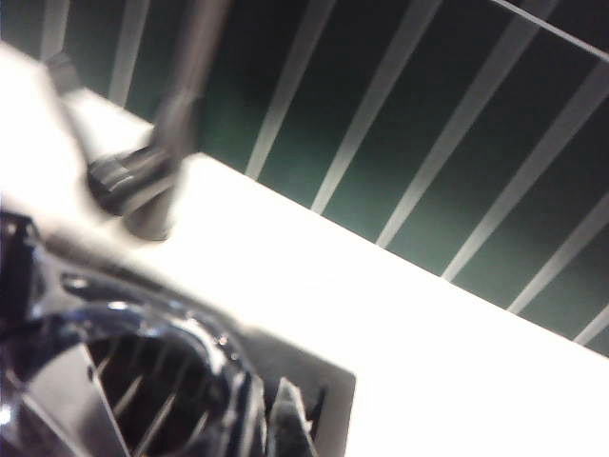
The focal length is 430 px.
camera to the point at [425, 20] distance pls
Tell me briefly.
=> About 357 mm.
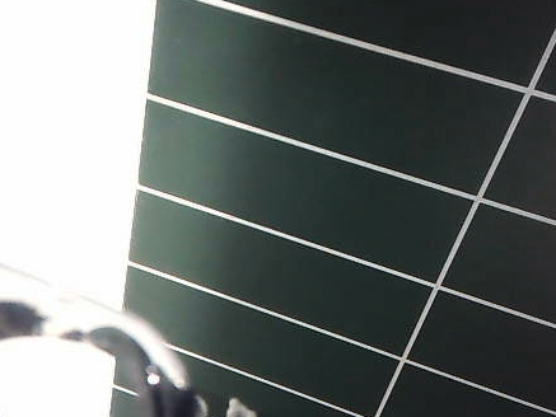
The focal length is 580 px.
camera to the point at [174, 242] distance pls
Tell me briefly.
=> About 465 mm.
